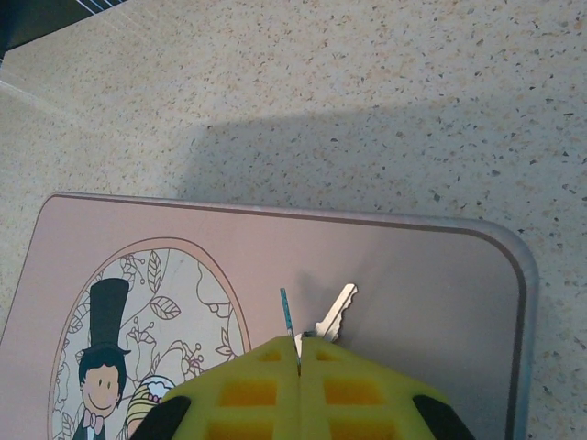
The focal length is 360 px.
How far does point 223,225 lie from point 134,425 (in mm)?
80

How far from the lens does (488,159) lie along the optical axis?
6.76 inches

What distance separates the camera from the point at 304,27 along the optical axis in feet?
0.828

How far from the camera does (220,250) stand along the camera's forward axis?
0.134 meters

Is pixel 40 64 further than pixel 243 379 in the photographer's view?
Yes

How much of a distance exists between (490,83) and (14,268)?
470 millimetres

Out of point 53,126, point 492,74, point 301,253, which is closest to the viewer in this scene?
point 301,253

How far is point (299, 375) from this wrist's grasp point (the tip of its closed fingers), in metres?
0.022

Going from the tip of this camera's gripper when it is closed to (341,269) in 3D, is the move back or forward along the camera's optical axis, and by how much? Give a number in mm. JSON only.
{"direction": "forward", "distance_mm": 20}

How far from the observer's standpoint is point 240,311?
123mm

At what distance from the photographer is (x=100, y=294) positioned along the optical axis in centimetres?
16.0

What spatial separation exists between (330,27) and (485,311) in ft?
0.709

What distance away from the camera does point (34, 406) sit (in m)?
0.165

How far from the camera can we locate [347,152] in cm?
21.2

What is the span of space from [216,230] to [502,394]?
0.103m

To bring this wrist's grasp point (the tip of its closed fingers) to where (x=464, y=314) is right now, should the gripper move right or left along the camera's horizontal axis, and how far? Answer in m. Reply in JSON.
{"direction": "right", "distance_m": 0.043}

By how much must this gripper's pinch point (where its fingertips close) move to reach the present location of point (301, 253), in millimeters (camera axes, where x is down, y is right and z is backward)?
(-25, 1, -27)

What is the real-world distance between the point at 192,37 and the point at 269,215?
0.263m

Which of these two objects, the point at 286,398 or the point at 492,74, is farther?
the point at 492,74

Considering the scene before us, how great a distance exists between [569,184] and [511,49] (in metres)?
0.076

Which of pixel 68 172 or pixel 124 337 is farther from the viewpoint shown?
pixel 68 172

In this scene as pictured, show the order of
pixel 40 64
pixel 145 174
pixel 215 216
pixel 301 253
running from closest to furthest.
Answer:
pixel 301 253
pixel 215 216
pixel 145 174
pixel 40 64

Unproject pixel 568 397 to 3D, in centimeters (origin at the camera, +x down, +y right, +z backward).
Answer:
(6.7, 10.6, -13.8)

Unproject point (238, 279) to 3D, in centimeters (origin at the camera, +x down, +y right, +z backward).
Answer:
(2.0, -2.0, -12.7)

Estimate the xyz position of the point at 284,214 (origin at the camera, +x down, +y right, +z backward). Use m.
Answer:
(-0.003, -0.004, -0.128)

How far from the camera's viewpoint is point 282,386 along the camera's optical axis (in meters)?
0.068

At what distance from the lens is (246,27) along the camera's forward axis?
0.284m
